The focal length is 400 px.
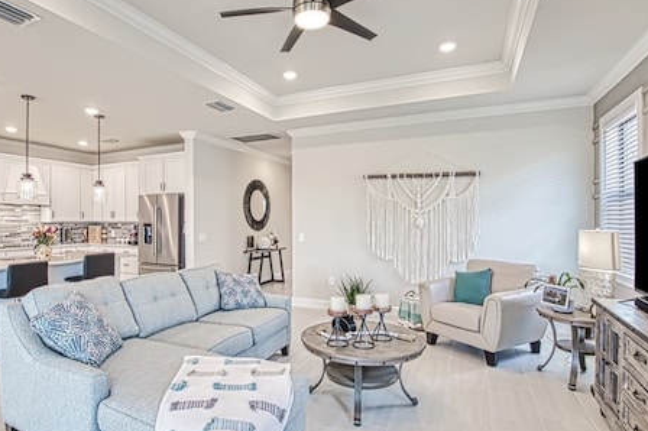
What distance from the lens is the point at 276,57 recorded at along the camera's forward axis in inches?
158

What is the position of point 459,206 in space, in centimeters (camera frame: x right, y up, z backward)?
(168, 11, -527)

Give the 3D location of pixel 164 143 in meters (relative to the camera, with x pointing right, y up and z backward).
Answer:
(-2.91, 1.28, -6.92)

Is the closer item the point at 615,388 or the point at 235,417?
the point at 235,417

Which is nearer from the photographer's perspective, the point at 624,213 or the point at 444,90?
the point at 624,213

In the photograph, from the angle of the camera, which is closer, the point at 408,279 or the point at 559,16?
the point at 559,16

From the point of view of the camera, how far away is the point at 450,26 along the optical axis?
359cm

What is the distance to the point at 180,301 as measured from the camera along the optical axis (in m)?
3.25

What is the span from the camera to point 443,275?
5.33 metres

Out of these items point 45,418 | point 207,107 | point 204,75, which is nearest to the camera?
point 45,418

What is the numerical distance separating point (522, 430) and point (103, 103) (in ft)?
16.4

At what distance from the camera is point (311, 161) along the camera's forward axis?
239 inches

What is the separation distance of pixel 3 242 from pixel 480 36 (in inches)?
286

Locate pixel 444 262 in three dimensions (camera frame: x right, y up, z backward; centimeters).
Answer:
(152, -62, -530)

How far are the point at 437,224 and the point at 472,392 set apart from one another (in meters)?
2.51

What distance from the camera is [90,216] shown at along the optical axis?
7.17 meters

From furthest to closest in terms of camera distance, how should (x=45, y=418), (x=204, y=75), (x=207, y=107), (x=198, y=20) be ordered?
(x=207, y=107) > (x=204, y=75) > (x=198, y=20) > (x=45, y=418)

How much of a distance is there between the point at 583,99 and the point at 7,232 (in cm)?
834

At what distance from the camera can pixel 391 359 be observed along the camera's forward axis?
101 inches

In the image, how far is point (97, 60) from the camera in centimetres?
319

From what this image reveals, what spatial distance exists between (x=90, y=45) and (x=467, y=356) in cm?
433

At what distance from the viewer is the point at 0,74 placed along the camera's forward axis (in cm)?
345

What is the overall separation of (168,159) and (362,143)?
3.08m
